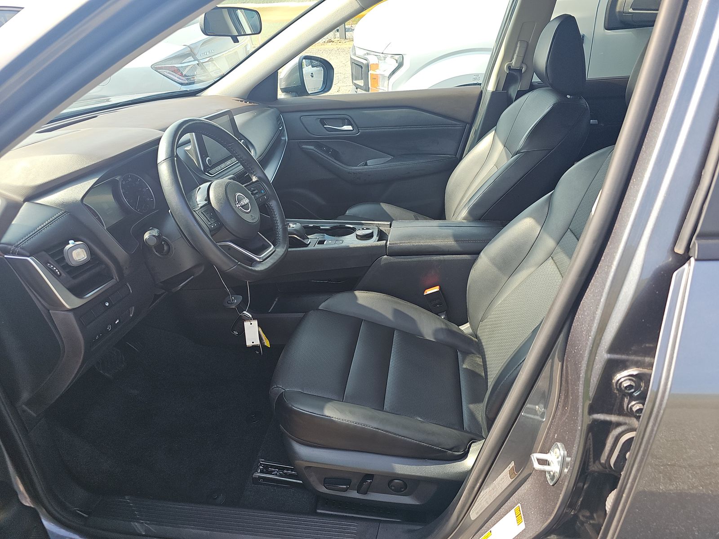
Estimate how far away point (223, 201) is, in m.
0.974
